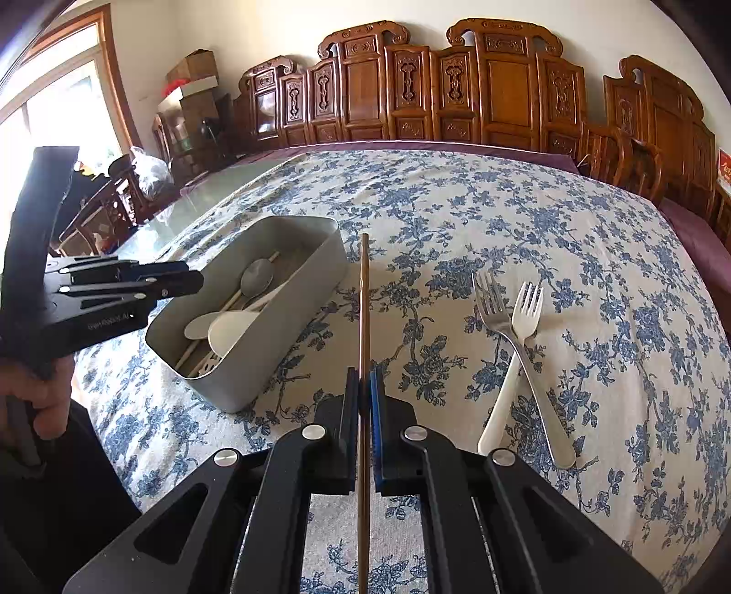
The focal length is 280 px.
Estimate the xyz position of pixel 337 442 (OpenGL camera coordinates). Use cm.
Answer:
(-0.8, -4.1, -7.9)

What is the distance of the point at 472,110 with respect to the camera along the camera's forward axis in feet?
3.089

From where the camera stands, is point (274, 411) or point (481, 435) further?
point (274, 411)

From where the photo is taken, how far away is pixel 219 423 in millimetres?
196

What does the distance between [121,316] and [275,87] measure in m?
1.873

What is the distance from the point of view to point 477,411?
6.89 inches

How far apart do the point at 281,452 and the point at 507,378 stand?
169 millimetres

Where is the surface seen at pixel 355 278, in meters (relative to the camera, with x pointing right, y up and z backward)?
(-0.009, 0.031, -0.294)

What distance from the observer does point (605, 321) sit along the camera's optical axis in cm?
19.7

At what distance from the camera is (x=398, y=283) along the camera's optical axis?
27.7 cm

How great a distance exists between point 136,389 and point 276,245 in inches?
9.87

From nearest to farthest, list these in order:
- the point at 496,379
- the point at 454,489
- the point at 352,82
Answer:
1. the point at 454,489
2. the point at 496,379
3. the point at 352,82

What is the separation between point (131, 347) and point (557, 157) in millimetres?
1377

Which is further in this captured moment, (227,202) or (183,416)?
(227,202)

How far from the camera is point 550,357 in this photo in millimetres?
189

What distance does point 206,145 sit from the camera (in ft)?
4.821

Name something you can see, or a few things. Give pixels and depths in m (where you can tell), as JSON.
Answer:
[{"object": "metal fork", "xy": [544, 402], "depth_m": 0.162}, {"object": "grey tray", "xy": [274, 352], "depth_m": 0.219}, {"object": "white plastic fork", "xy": [500, 402], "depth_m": 0.168}, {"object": "brown chopstick", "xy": [363, 297]}, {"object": "blue-flowered cloth", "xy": [457, 206], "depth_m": 0.375}]

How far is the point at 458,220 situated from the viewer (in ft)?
1.133
